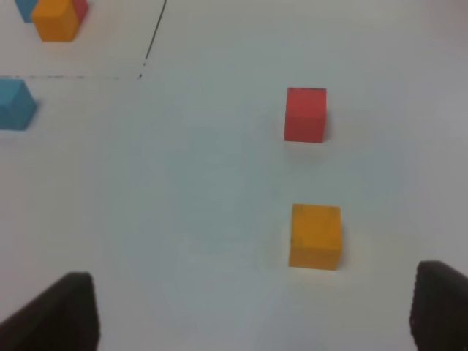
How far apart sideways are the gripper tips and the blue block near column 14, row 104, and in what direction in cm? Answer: 22.2 cm to the left
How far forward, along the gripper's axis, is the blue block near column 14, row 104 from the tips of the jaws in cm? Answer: 37.2 cm
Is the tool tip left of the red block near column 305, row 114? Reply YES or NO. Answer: YES
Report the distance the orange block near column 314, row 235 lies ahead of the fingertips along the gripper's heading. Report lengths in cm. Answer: 20.9 cm
